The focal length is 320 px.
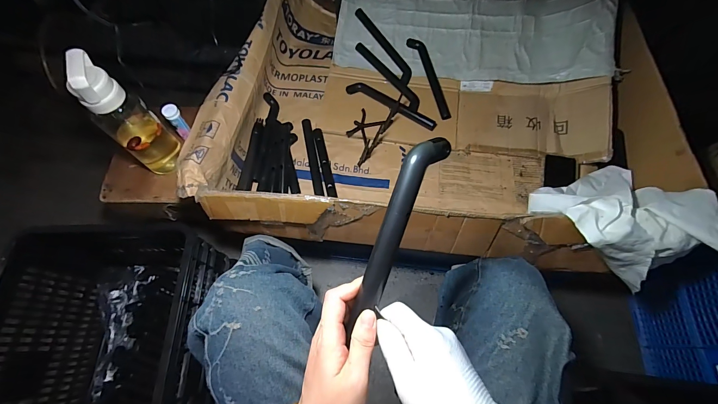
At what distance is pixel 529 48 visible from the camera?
31.84 inches

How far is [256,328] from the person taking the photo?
40.6 centimetres

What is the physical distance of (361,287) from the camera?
1.027 ft

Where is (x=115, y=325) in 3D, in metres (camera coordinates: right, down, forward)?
(-0.618, 0.314, 0.813)

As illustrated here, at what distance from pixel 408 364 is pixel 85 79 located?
0.625 meters

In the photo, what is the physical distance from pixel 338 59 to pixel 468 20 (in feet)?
1.165

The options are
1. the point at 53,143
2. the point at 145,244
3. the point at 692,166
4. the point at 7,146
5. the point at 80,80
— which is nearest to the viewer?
the point at 80,80

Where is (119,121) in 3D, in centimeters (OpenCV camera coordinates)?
(-47.5, -16.0, 63.6)

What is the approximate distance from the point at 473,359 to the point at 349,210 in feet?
1.034

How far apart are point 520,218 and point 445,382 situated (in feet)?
1.364

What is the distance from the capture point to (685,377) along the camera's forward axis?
71.4 cm

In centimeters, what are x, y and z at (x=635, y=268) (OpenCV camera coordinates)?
(49.9, 11.9, 57.8)

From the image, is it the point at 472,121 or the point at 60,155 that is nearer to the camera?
the point at 472,121

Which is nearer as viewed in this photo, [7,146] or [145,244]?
[145,244]

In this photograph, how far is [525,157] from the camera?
77.4cm

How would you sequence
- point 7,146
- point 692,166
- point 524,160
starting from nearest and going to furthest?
point 692,166
point 524,160
point 7,146

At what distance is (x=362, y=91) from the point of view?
82.1cm

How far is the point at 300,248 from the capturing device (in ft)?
2.861

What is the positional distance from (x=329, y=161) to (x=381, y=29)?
0.393 meters

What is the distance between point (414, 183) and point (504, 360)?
30.7cm

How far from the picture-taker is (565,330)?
1.416 feet

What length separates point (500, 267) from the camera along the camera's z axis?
484 millimetres

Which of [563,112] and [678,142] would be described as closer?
[678,142]
